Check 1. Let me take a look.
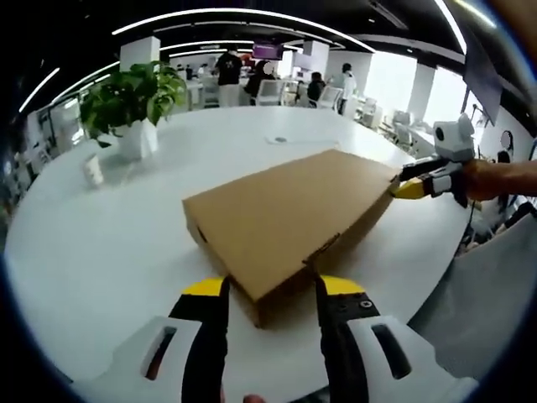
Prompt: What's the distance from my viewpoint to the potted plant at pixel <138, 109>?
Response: about 324 mm

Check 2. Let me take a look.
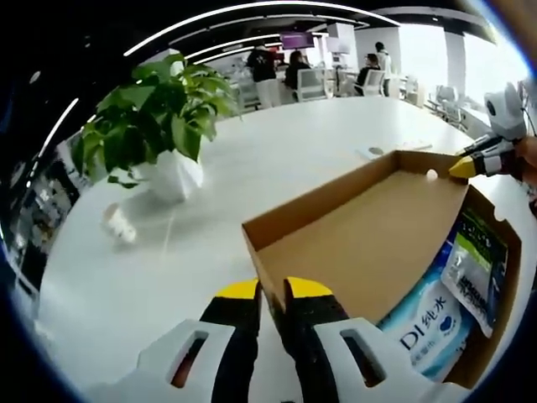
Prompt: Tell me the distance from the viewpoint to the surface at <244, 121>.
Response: about 699 mm

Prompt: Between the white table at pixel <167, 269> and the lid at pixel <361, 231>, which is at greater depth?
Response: the white table

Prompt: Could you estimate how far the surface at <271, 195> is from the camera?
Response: about 326 mm

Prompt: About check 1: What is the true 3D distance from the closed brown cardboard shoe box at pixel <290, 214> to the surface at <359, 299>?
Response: about 92 mm

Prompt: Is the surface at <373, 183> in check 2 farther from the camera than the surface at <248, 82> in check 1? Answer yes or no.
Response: no

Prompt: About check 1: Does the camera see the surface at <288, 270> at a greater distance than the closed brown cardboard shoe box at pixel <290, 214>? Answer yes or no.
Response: no

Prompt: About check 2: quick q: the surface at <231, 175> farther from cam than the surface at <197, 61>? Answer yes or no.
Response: no

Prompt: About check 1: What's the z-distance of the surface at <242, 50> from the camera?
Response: about 4266 mm

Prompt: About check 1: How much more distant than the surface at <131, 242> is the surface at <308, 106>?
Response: about 2809 mm

